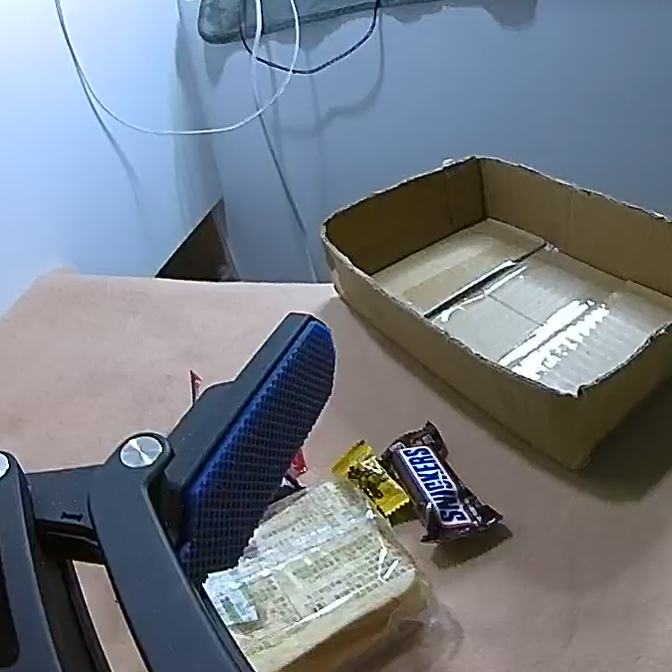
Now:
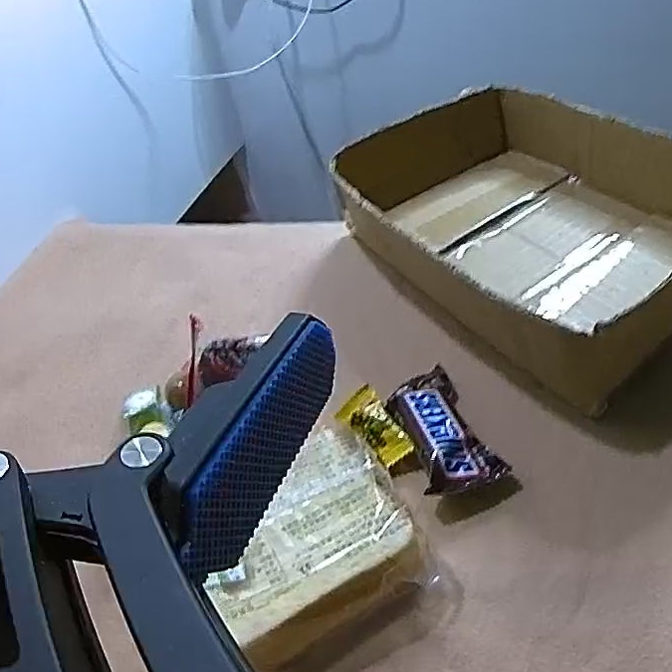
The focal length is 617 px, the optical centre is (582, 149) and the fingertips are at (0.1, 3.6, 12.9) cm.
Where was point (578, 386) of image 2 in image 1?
[562, 443]
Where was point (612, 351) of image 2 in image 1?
[594, 411]
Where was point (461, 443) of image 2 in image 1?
[455, 494]
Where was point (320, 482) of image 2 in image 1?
[326, 530]
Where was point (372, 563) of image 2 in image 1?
[379, 604]
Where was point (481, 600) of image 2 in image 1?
[479, 636]
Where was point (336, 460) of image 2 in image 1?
[340, 510]
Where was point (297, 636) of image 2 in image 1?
out of view
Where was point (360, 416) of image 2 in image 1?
[358, 469]
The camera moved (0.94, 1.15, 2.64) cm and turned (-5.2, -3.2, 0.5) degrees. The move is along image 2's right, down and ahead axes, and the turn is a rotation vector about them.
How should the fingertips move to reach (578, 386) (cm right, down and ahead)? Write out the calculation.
Match in image 1: (562, 443)
Lens distortion: too large to triangulate
Depth ≈ 27.1 cm
Right of the camera ≈ -0.2 cm
Down from the camera ≈ 11.0 cm
From the fingertips = (right, down, depth) - fingertips = (-0.2, 11.0, 27.1) - (0.1, 3.6, 12.9) = (-0.3, 7.4, 14.2) cm
Is that point where the fingertips would close? no
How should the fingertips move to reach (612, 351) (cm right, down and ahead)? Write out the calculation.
Match in image 1: (594, 411)
Lens distortion: too large to triangulate
Depth ≈ 26.1 cm
Right of the camera ≈ 1.3 cm
Down from the camera ≈ 8.9 cm
From the fingertips = (right, down, depth) - fingertips = (1.3, 8.9, 26.1) - (0.1, 3.6, 12.9) = (1.2, 5.3, 13.2) cm
Is that point where the fingertips would close? no
